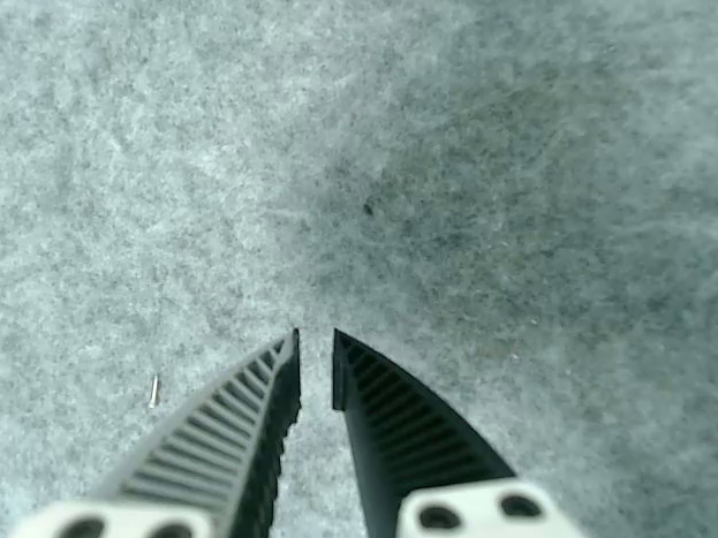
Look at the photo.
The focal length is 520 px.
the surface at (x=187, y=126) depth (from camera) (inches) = 5.0
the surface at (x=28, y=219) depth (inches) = 5.4
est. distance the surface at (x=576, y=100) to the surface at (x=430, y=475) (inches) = 3.2
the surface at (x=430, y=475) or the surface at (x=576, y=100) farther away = surface at (x=576, y=100)
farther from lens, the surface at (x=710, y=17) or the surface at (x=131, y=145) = surface at (x=131, y=145)
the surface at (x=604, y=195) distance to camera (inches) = 4.5
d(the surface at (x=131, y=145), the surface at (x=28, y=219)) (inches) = 1.5
